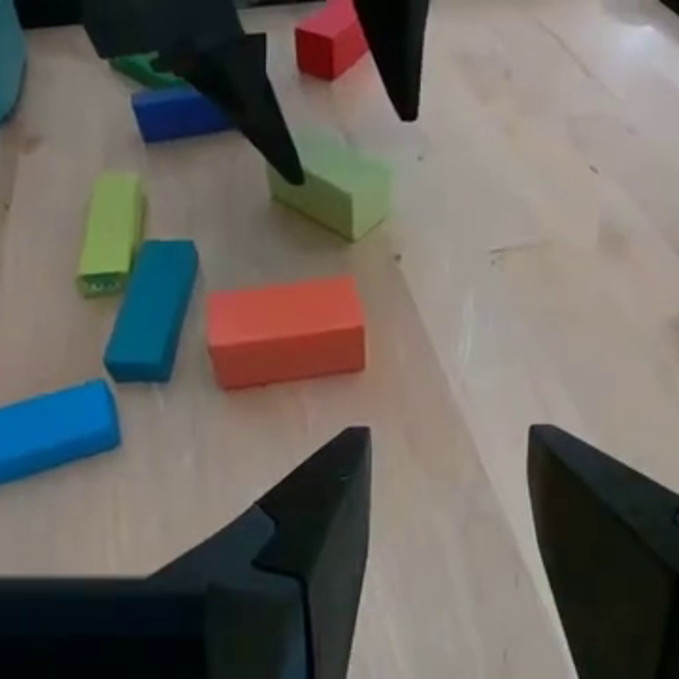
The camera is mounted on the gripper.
The way the green block at pixel (342, 197) must go, vertically in the frame, to land at the orange-red block at pixel (283, 329) is down.
The way the orange-red block at pixel (283, 329) must go, vertically in the frame, to land at the blue block at pixel (19, 440) is down.
In this photo, the way the orange-red block at pixel (283, 329) must go, left or right, to reach the blue block at pixel (19, 440) is left.
In this photo, the way the blue block at pixel (19, 440) must go, left or right, to reach the green block at pixel (342, 197) is right.
